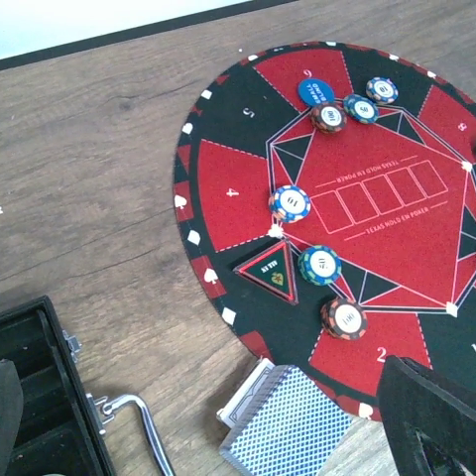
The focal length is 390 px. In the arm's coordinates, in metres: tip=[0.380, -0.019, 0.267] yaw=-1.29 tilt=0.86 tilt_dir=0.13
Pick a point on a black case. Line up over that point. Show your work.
Black case: at (59, 440)
Where the gripper would land: (150, 403)
Gap right in the image ≈ -0.068 m
Gap up in the image ≈ -0.027 m
Image right, in the arm's axes = (cos(yaw), sin(yaw)) = (cos(-1.29), sin(-1.29)) = (0.277, -0.961)
Image up, in the arm's axes = (-sin(yaw), cos(yaw)) = (0.961, 0.277)
Move = gap right × image right + gap up × image up = -0.068 × (0.277, -0.961) + (-0.027) × (0.961, 0.277) = (-0.045, 0.058) m
Target = tip + move = (0.380, -0.019) + (-0.045, 0.058) = (0.335, 0.039) m
Distance to move = √((-0.045)² + 0.058²) = 0.073 m
Lined up already (within 0.02 m)? 0.073 ≥ 0.02, so no
